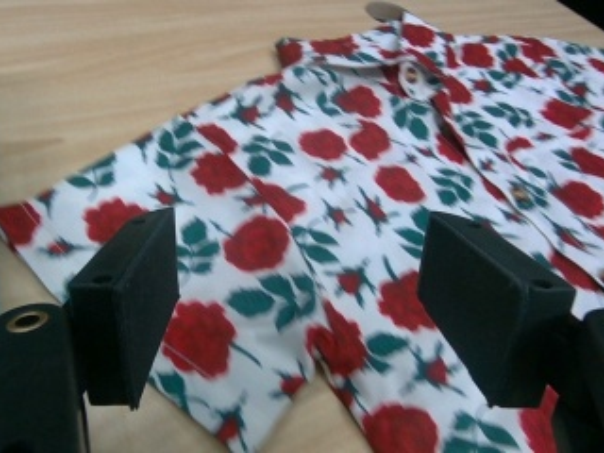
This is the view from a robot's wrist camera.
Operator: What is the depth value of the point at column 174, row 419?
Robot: 15.9 cm
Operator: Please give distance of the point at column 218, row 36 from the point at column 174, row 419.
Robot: 29.3 cm
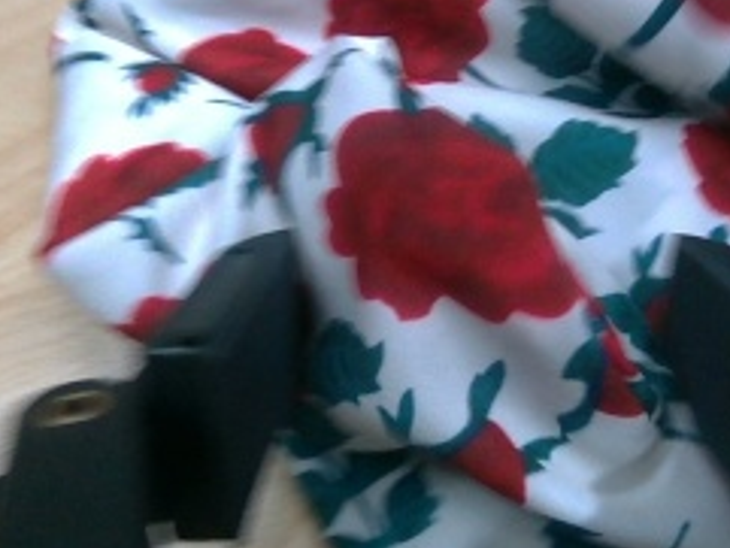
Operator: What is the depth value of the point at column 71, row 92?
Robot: 11.5 cm
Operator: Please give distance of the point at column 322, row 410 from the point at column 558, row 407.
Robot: 3.2 cm
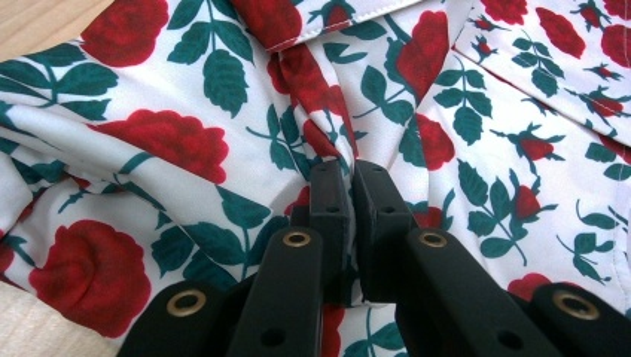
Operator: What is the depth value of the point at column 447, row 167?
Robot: 10.9 cm
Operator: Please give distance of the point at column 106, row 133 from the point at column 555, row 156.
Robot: 17.5 cm
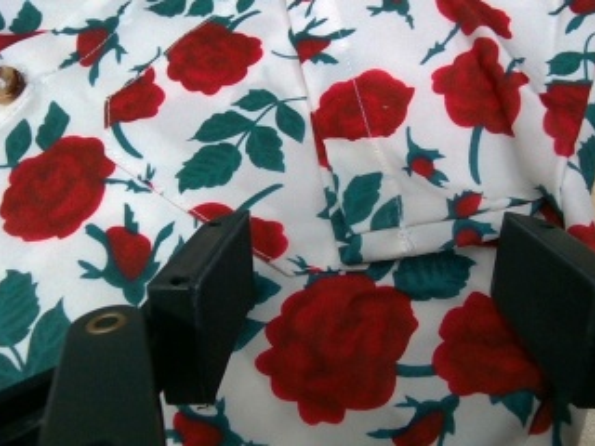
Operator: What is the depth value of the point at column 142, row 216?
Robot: 11.8 cm
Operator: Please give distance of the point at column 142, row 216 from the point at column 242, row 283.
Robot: 4.8 cm
